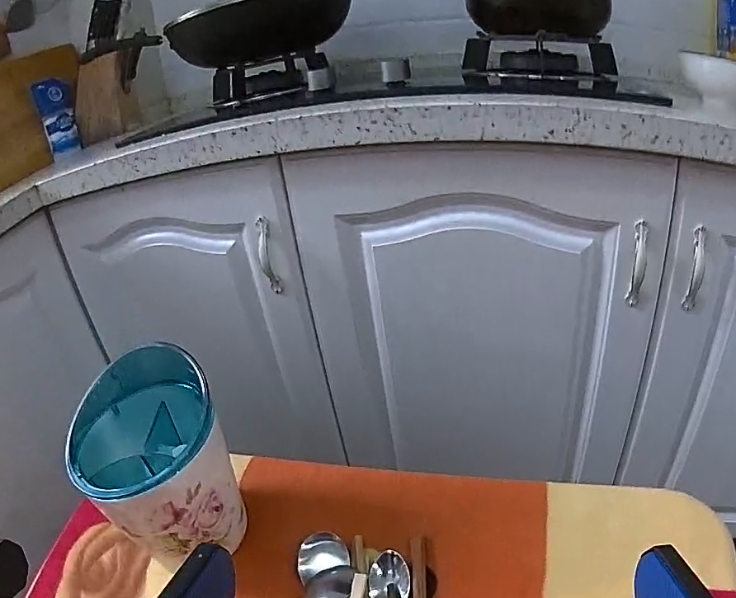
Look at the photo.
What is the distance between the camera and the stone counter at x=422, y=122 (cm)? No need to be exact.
50
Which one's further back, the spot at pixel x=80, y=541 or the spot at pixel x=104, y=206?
spot at pixel x=104, y=206
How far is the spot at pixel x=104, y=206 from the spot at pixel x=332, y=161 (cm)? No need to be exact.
37
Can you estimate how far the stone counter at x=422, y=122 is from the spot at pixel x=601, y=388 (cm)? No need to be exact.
41
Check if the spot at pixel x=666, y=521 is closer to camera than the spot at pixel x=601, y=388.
Yes
